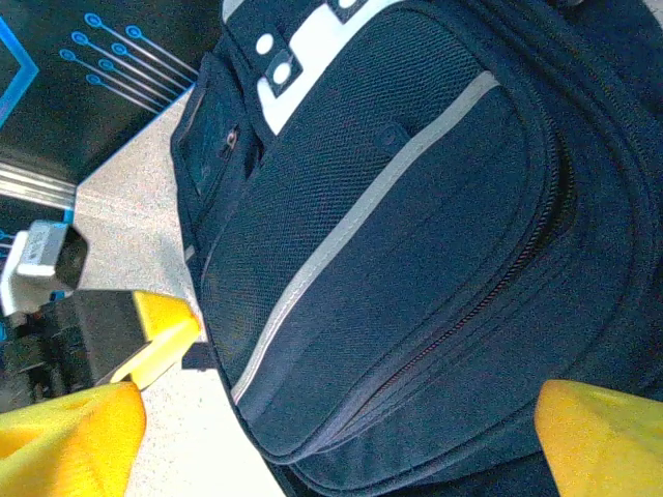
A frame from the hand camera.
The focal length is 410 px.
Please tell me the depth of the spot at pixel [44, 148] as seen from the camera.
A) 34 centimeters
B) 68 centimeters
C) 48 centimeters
B) 68 centimeters
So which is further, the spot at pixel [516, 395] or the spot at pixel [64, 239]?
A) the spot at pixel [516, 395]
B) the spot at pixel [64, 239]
B) the spot at pixel [64, 239]
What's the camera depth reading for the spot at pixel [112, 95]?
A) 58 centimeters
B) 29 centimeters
A) 58 centimeters
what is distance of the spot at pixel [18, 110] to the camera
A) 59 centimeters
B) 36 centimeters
A) 59 centimeters
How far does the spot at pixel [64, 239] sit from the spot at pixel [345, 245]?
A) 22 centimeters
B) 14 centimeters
A) 22 centimeters
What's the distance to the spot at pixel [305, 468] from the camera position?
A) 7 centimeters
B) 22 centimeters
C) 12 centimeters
B) 22 centimeters
